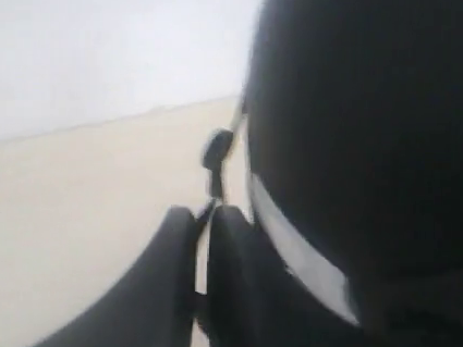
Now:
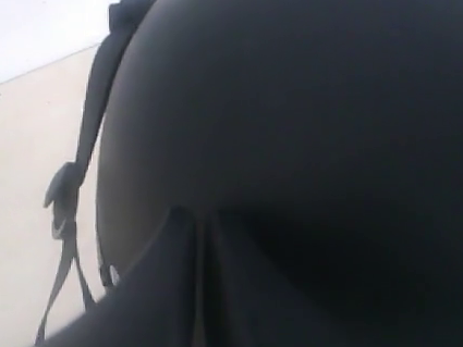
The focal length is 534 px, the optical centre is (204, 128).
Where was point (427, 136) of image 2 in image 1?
out of view
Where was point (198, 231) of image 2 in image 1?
on the gripper
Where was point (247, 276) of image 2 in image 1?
on the gripper
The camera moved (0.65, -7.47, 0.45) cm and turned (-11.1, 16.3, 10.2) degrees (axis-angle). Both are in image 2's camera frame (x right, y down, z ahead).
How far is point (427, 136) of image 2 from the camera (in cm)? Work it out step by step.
In image 1: out of view, so can't triangulate
Depth ≈ 9.7 cm
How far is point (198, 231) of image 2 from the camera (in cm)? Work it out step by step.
In image 1: it moves with the camera, so can't triangulate
Depth ≈ 11.1 cm
